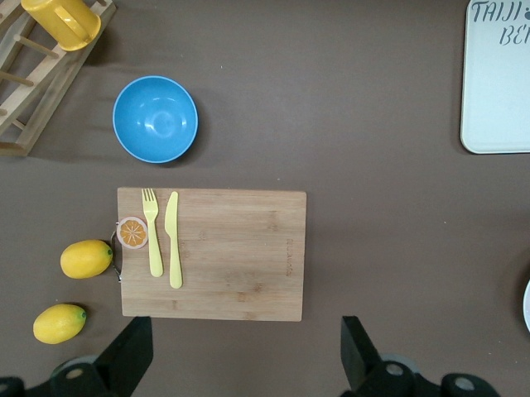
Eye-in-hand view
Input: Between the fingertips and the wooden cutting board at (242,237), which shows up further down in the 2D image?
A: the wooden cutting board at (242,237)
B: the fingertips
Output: B
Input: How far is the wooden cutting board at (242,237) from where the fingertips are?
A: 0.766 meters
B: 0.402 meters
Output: B
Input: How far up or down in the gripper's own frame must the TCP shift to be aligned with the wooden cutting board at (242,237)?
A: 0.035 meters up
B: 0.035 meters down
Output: B
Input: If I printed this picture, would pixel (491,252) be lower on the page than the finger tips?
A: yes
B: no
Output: B
